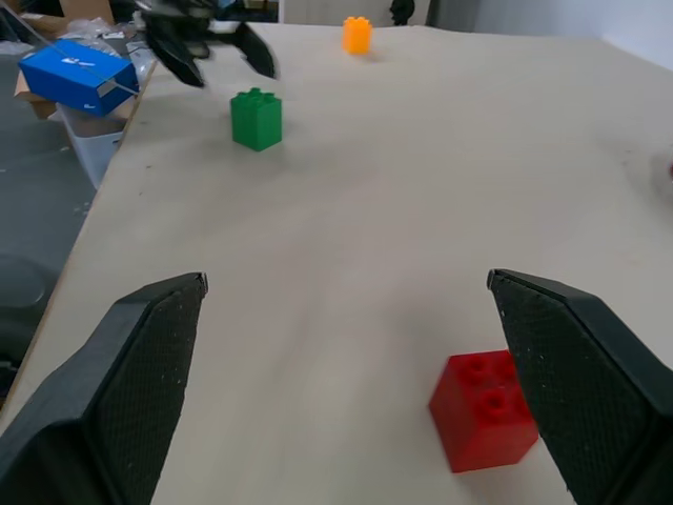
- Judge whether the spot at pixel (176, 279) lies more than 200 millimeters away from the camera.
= no
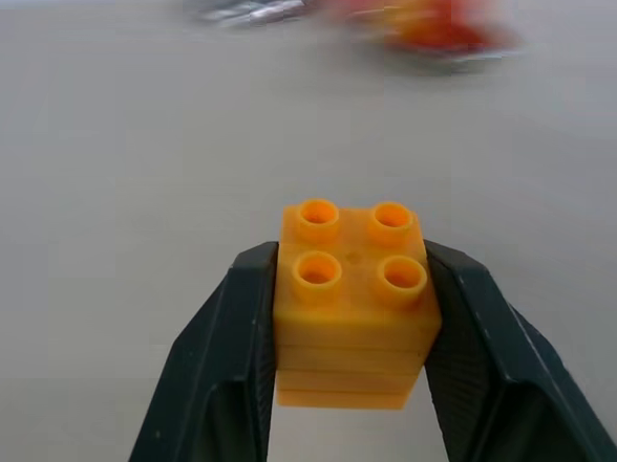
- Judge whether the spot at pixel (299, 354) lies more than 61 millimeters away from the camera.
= yes
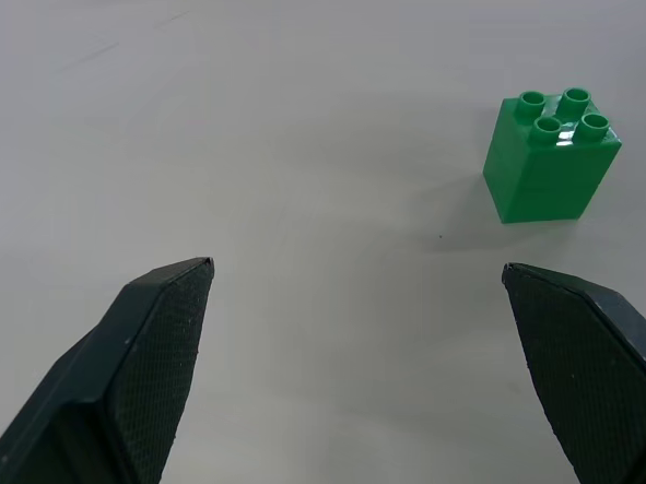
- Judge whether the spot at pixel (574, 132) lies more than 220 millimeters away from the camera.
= no
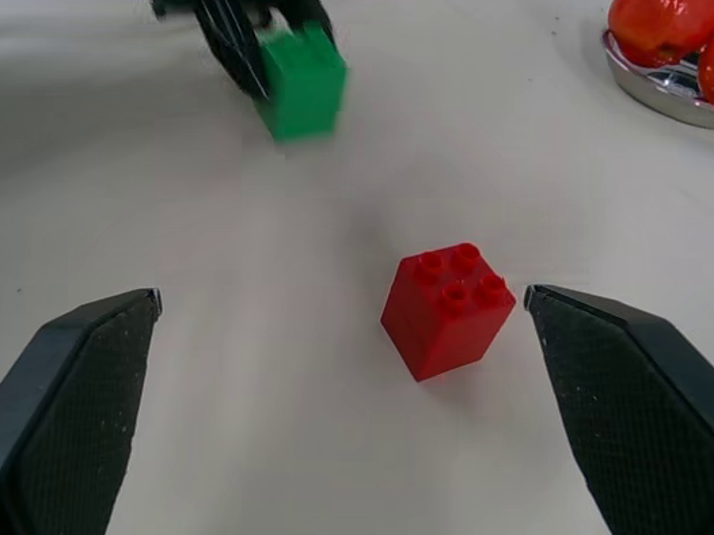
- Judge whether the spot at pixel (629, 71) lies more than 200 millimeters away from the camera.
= yes
